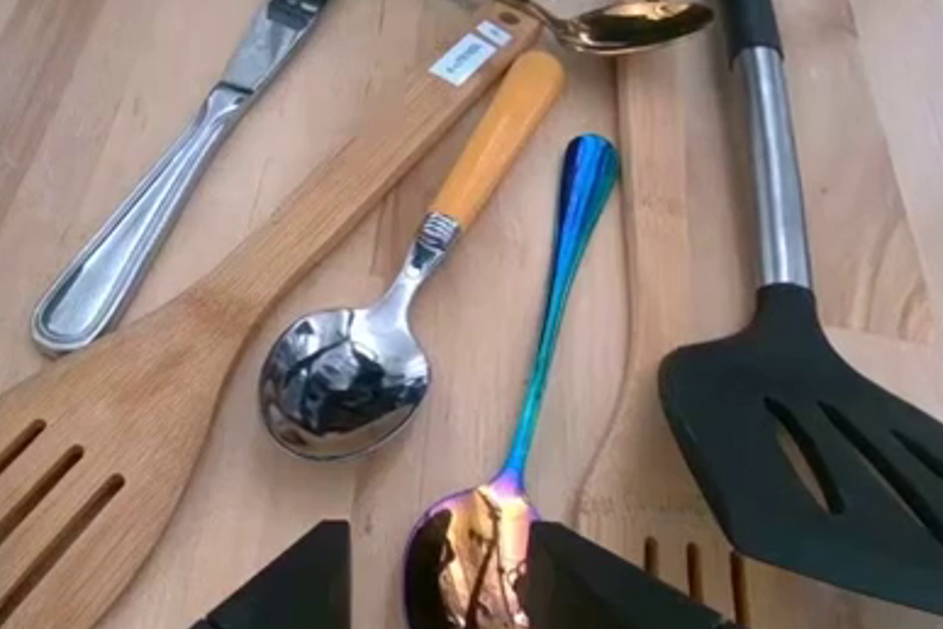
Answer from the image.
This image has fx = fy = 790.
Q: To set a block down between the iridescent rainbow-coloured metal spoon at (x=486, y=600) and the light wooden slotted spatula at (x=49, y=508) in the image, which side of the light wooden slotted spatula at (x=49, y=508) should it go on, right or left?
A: right
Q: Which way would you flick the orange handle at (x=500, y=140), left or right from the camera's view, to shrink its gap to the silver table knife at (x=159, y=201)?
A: left
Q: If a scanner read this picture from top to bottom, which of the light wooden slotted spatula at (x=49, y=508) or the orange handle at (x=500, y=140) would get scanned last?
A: the light wooden slotted spatula
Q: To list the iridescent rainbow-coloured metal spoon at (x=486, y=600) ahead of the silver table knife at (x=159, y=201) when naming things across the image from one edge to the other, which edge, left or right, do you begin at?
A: right
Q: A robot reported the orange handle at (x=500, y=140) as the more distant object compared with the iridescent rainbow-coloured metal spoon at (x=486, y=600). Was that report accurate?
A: yes
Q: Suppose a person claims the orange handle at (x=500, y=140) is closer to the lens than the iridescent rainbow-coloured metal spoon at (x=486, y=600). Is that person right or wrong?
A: wrong
